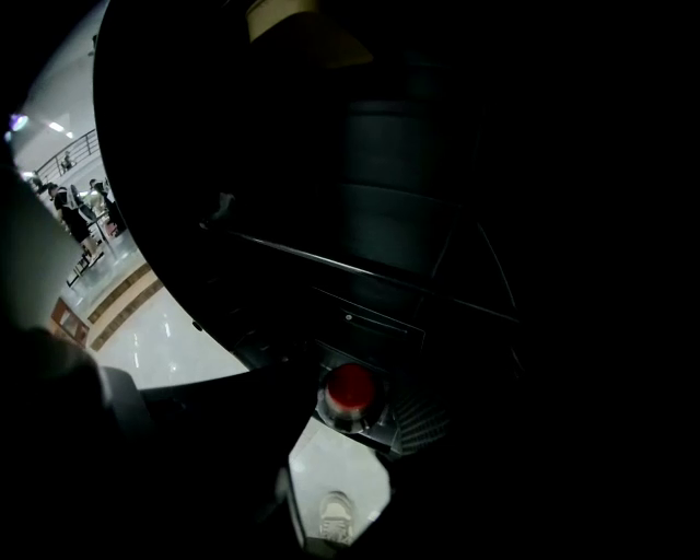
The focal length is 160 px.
> What's the camera depth reading for pixel (222, 356) in cm? Round it.
66 centimeters.
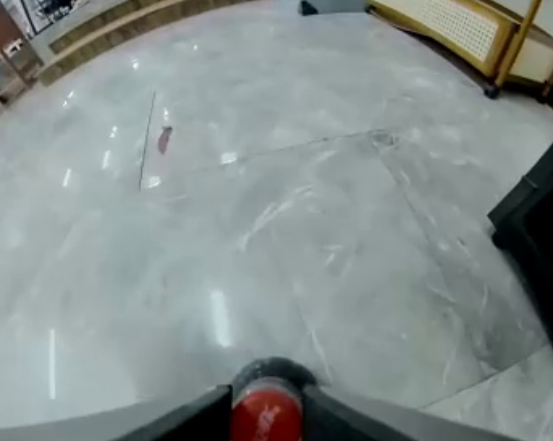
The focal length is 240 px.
> What's the camera depth reading for the soda bottle @ (267, 427) in cm? Round it.
8 centimeters.
